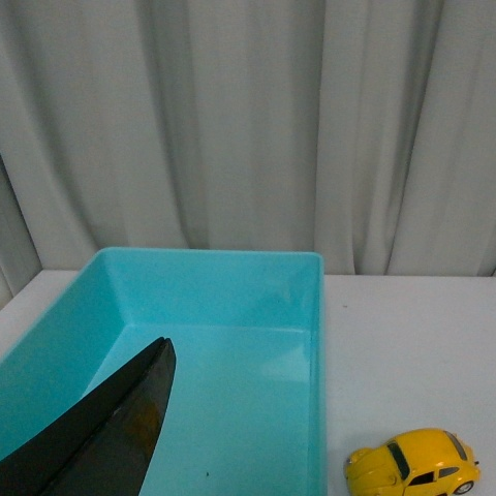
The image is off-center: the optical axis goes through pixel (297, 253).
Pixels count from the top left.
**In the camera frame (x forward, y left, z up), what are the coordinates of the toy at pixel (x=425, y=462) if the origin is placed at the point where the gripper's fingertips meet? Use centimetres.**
(19.6, -8.4, -13.0)

